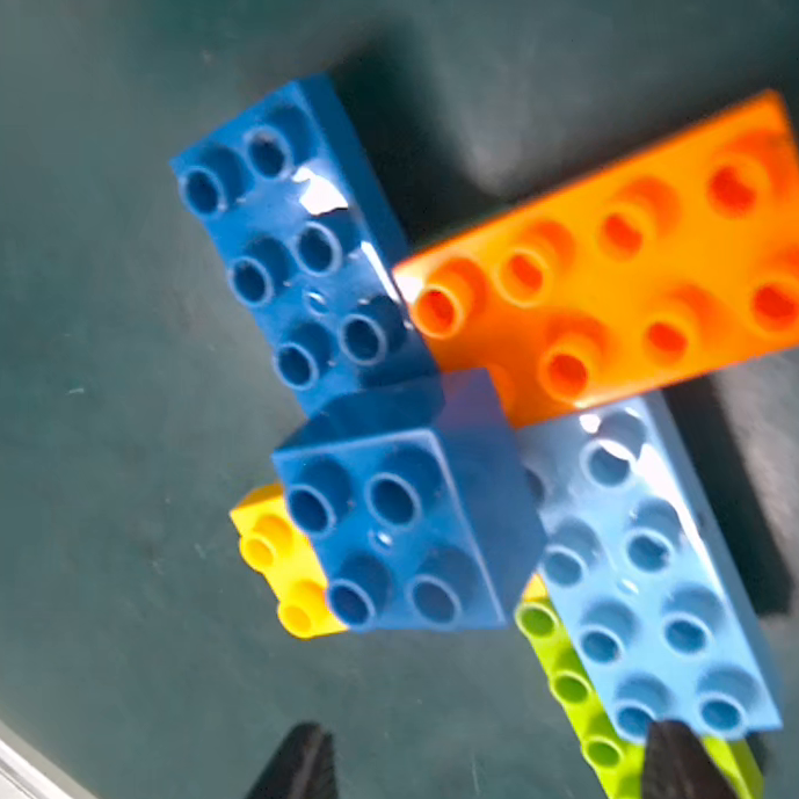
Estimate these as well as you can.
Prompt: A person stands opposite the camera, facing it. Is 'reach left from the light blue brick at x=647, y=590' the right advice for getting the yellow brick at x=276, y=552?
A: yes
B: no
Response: B

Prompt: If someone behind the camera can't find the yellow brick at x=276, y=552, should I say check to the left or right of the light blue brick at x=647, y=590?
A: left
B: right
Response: A

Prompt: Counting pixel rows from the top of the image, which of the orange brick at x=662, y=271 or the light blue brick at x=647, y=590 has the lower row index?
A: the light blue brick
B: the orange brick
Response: B

